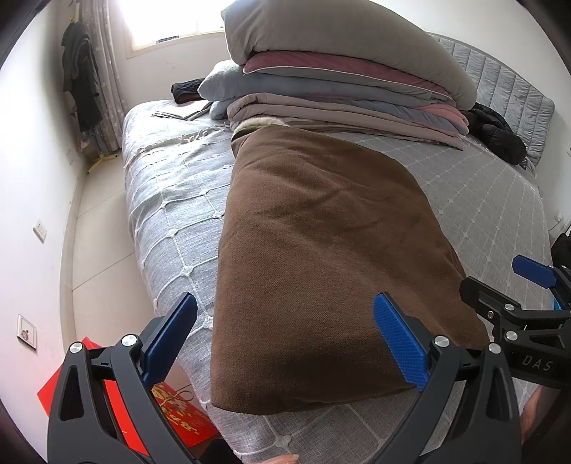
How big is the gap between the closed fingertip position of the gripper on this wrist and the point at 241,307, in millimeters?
42

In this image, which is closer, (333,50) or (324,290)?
(324,290)

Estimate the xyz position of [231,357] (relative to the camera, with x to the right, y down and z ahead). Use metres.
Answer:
(-0.035, 0.083, 0.128)

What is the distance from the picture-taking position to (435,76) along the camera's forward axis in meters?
0.457

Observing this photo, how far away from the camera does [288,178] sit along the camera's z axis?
0.249 m

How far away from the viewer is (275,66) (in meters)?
0.466

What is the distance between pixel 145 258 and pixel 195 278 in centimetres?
12.0

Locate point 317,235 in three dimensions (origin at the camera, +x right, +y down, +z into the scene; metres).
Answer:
(0.030, 0.002, 0.201)

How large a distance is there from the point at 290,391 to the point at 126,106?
2.324 meters

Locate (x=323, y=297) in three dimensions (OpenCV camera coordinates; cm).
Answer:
(2.9, 4.7, 15.7)

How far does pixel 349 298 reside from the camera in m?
0.160

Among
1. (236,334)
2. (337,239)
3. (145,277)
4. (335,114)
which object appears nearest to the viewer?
(236,334)

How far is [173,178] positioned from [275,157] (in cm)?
24.7

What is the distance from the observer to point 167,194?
1.155 ft

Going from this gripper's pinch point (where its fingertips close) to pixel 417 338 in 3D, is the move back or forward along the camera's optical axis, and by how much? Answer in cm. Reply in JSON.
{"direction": "back", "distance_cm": 6.4}

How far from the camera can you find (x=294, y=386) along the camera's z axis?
122 mm

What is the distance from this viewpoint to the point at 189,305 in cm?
9.7

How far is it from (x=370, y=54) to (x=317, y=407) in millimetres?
750

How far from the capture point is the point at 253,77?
50.5 cm

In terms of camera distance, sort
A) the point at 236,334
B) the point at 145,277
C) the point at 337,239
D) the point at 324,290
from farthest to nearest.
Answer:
the point at 145,277, the point at 337,239, the point at 324,290, the point at 236,334

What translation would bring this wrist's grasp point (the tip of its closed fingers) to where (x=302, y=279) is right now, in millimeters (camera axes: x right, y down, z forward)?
(14, 0, 36)

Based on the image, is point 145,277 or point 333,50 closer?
point 145,277

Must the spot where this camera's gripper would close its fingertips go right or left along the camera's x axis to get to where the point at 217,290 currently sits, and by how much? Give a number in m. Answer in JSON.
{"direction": "left", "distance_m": 0.055}

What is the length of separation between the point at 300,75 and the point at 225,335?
630 millimetres

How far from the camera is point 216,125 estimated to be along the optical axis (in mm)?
627

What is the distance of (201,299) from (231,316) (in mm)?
94

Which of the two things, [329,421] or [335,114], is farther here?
[335,114]
